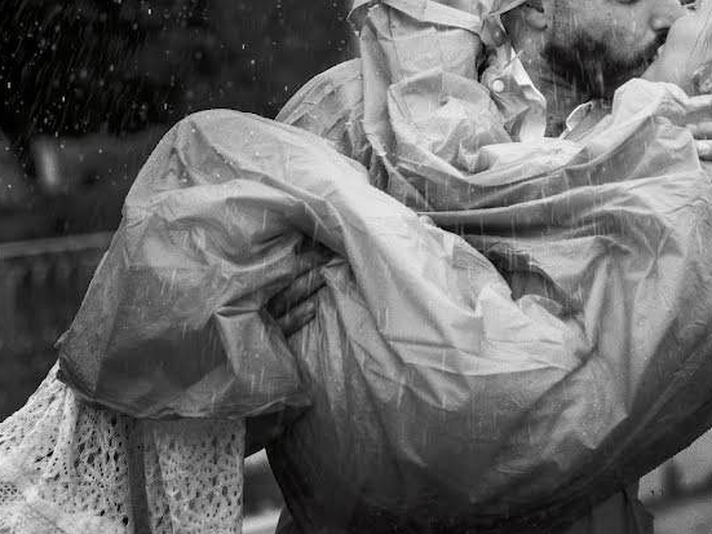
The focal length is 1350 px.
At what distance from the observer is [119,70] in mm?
6749

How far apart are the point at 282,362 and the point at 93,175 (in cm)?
542

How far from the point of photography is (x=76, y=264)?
6290 millimetres

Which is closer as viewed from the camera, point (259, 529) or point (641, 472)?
point (641, 472)

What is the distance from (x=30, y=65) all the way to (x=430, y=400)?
5.38 meters

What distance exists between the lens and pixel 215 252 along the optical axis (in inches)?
75.2

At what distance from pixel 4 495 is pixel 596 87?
118 centimetres

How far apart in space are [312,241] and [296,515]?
43cm

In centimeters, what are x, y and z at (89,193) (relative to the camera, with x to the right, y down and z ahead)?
(-141, -39, 722)

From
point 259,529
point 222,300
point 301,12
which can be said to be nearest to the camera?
point 222,300

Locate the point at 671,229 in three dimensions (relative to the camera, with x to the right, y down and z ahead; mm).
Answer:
(438, -52, 1858)

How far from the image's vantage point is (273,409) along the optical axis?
1.91 metres

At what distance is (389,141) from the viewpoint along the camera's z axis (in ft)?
7.15

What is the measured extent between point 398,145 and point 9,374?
4.27 metres

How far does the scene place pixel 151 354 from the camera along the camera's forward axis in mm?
1907

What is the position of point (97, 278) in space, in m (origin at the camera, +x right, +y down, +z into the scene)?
(-0.37, 0.02, 1.97)

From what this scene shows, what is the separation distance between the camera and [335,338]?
1922 millimetres

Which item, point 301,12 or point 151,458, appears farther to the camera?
point 301,12

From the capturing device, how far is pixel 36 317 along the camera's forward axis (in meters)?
6.11

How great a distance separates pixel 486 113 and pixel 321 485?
0.65 metres

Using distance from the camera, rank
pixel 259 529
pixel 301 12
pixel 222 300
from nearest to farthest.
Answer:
pixel 222 300
pixel 259 529
pixel 301 12

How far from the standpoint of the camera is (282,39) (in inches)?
291
